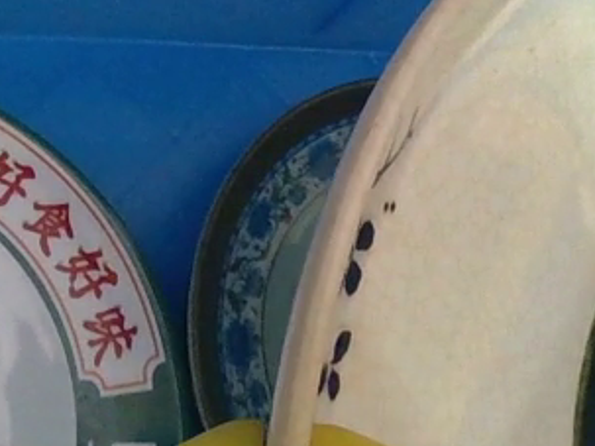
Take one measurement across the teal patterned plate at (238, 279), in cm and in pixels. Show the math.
Real size ≈ 9.4 cm
Edges: (204, 424), (306, 100)
Size in the image = sqrt((306 - 204)^2 + (424 - 100)^2) = 340 px
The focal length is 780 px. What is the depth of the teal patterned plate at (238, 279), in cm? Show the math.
Depth = focal length * real size / size in the image = 780 * 9.4 / 340 = 21.6 cm
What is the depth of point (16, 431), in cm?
17.9
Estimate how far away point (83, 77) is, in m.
0.219
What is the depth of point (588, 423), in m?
0.173
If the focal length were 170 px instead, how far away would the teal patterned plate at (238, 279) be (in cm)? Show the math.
Depth = focal length * real size / size in the image = 170 * 9.4 / 340 = 4.7 cm
